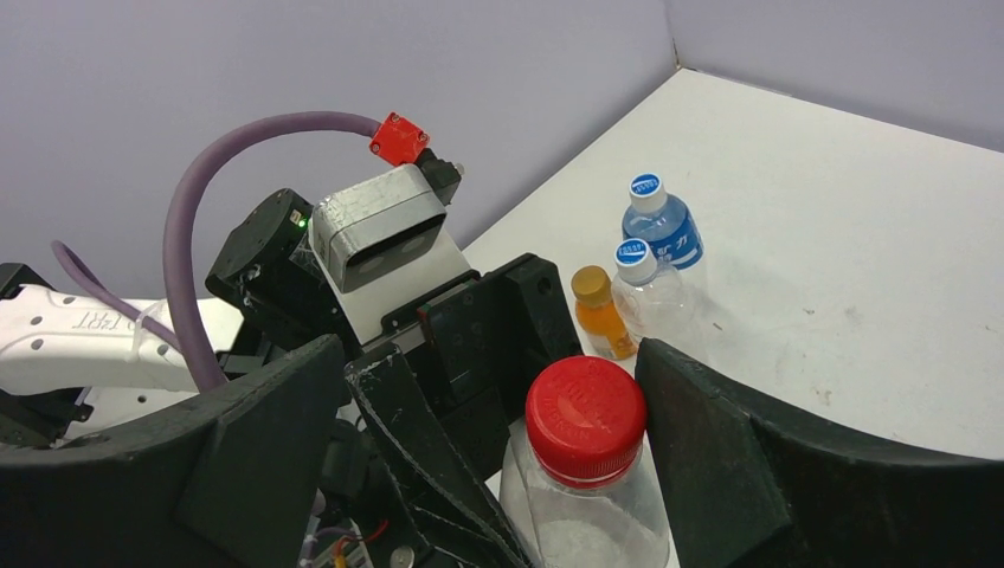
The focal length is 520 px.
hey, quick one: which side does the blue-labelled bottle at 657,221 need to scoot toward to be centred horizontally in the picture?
left

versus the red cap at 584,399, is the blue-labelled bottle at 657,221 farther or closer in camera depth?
farther

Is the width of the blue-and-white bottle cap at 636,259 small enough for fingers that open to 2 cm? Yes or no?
no

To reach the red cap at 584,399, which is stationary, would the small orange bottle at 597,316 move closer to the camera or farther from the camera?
closer

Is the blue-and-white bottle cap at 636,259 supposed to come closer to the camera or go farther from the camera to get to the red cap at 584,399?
closer

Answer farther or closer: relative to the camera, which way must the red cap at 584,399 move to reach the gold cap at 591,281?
farther

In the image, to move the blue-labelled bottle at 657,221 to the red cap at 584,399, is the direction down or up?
down

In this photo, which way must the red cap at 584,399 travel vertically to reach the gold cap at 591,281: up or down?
up

